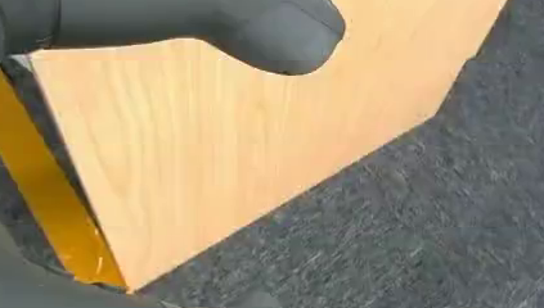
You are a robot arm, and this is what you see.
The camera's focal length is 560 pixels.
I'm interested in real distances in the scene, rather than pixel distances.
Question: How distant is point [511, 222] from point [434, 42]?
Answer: roughly 0.386 metres

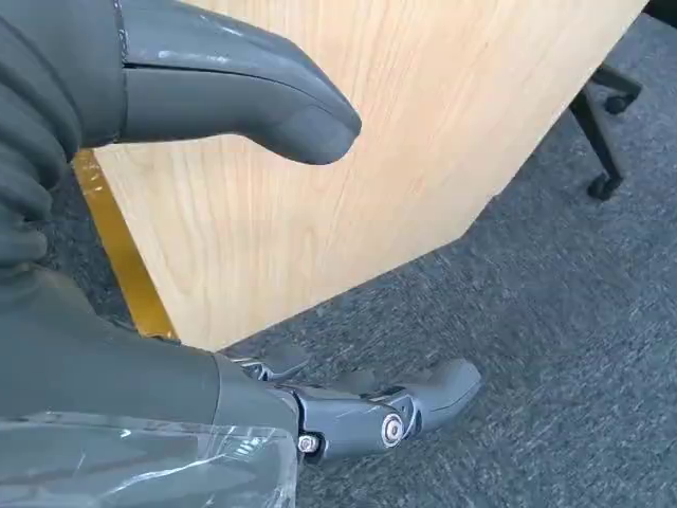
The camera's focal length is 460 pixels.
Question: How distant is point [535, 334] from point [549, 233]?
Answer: roughly 0.282 metres

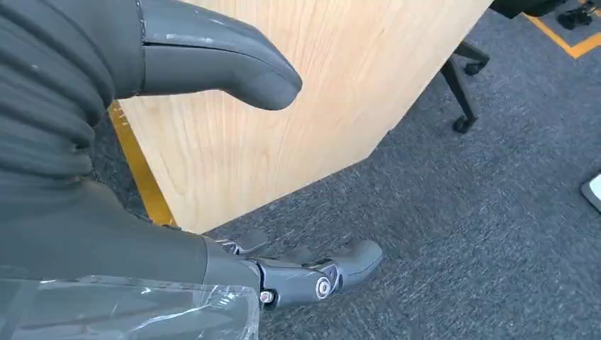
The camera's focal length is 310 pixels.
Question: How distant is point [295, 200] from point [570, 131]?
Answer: roughly 1.426 metres

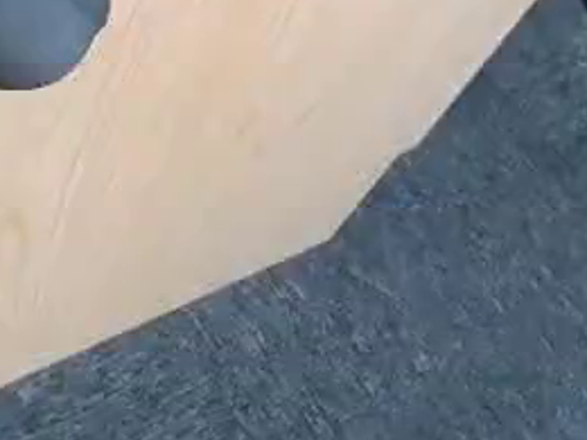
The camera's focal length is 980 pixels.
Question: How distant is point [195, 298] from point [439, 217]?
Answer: roughly 0.330 metres

